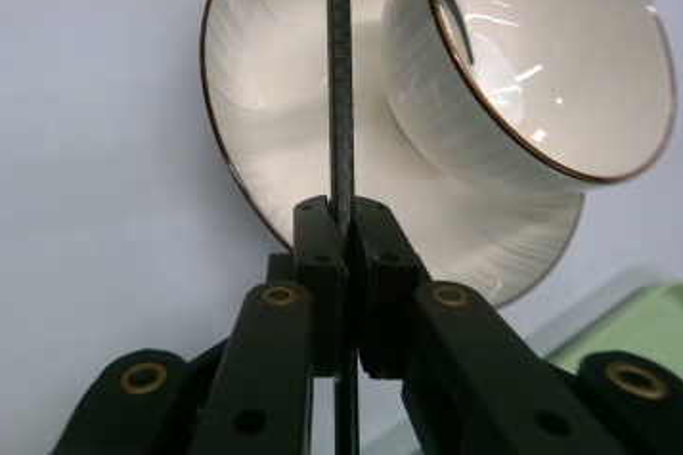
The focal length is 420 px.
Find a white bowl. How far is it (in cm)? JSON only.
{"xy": [551, 83], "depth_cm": 18.6}
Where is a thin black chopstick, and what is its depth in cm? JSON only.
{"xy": [341, 111], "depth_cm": 9.8}
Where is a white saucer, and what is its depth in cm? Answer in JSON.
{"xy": [274, 140], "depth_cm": 17.0}
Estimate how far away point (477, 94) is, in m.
0.12
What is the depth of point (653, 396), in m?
0.06
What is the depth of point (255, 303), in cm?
7.1
